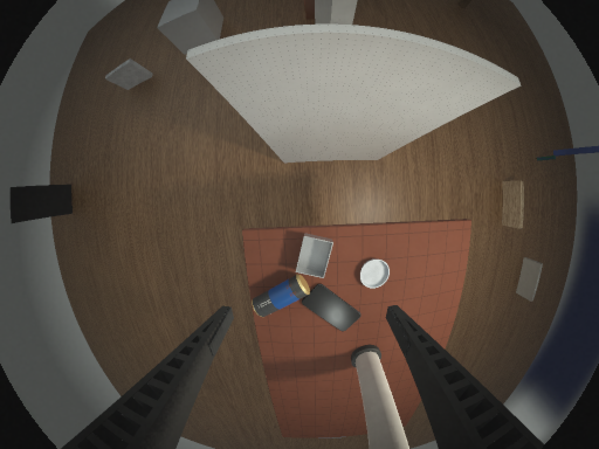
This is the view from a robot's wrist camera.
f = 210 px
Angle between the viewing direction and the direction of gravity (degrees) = 9
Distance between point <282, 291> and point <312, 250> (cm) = 11.4
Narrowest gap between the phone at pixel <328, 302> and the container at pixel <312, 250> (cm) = 2.8
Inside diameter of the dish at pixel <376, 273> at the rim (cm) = 6.8
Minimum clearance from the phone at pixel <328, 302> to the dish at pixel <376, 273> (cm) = 6.4
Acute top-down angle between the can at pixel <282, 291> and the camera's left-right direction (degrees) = 33
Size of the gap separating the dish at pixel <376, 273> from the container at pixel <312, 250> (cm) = 8.3
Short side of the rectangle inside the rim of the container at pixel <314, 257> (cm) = 5.9
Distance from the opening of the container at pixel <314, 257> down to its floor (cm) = 3.3
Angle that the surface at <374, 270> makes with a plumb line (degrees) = 90
